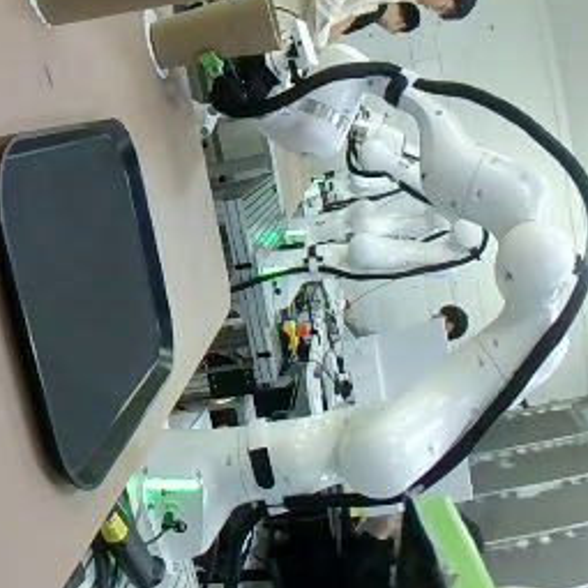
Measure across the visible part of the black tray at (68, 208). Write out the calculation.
Physical span ~ 27.3 cm
Edges: (51, 133), (120, 450)
Span in the image = sqrt((120 - 51)**2 + (450 - 133)**2) = 324 px
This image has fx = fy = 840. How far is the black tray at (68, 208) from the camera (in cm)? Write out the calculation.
Depth = focal length * physical span / span in the image = 840 * 27.3 / 324 = 70.8 cm
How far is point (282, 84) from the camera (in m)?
1.216
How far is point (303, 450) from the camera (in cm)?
105.7
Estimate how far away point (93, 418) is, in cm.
66.8
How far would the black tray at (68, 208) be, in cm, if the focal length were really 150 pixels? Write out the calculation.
Depth = focal length * physical span / span in the image = 150 * 27.3 / 324 = 12.6 cm
